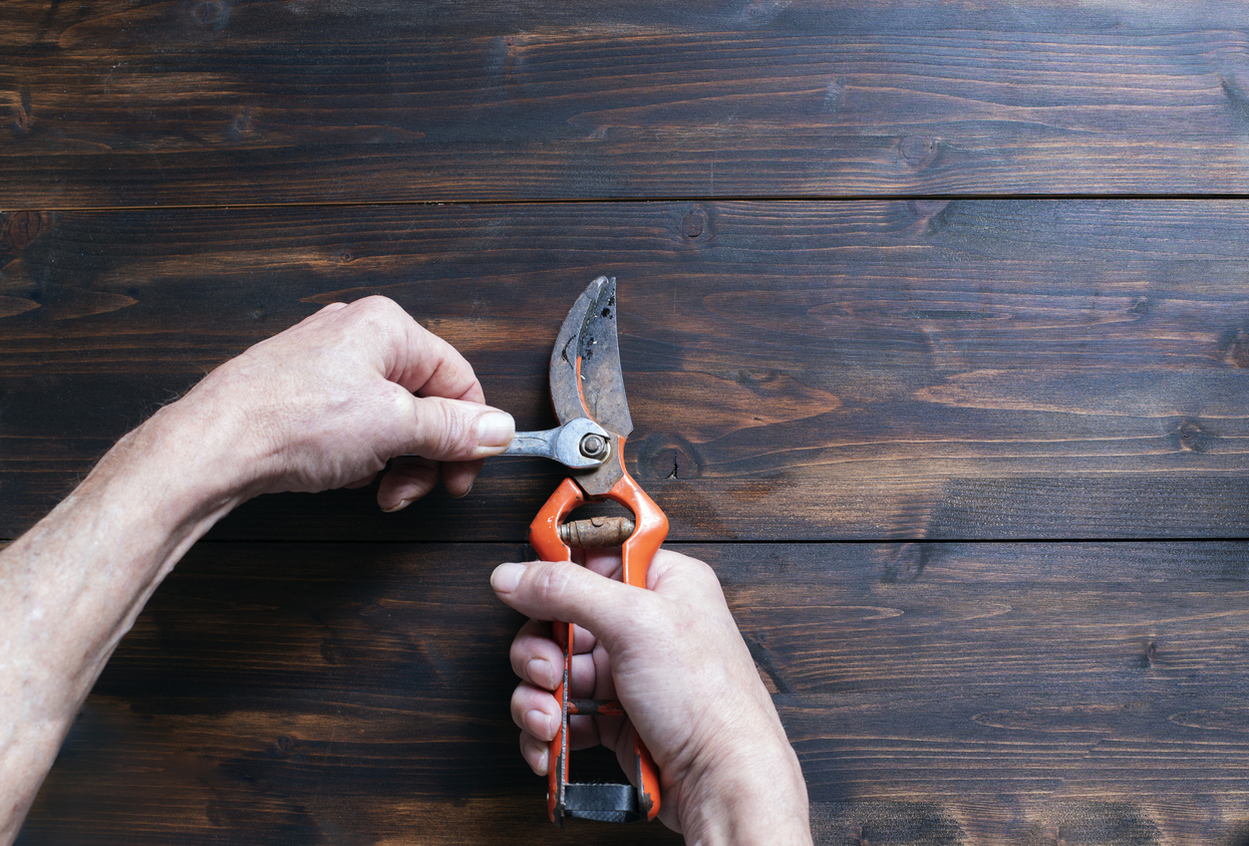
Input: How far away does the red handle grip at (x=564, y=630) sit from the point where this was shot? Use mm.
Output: 336 mm
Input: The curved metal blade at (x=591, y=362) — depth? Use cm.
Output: 35.6 cm
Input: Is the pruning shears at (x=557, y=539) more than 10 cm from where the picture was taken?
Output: yes
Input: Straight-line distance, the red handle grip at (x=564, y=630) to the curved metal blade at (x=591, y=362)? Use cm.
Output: 10.5 cm
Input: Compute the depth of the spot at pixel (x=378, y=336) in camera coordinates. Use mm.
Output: 331 mm
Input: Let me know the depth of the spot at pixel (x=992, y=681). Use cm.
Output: 37.4 cm
